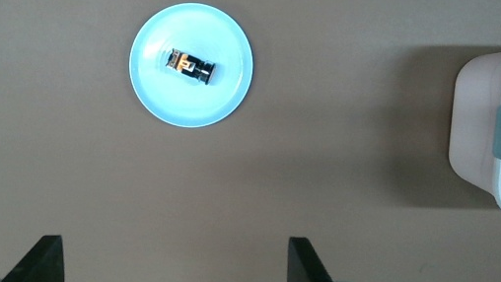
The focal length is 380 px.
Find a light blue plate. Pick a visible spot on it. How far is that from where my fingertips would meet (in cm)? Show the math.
Where the fingertips would meet: pixel (175, 258), depth ~ 16.4 cm
Light blue plate: pixel (190, 28), depth ~ 57.6 cm
Forward = object depth - fingertip depth = 57.6 - 16.4 = 41.2 cm
Right of the fingertips ~ -0.3 cm
Down from the fingertips ~ -19.1 cm
Total distance = sqrt(forward**2 + right**2 + down**2) = sqrt(41.2**2 + (-0.3)**2 + (-19.1)**2) = 45.4 cm
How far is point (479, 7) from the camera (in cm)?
57.5
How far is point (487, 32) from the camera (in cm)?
57.9
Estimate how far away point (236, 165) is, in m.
0.607
